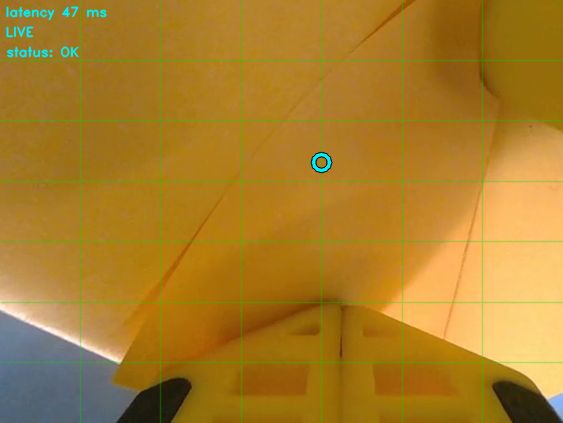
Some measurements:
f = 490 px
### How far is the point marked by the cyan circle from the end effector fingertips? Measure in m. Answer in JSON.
{"result_m": 0.037}

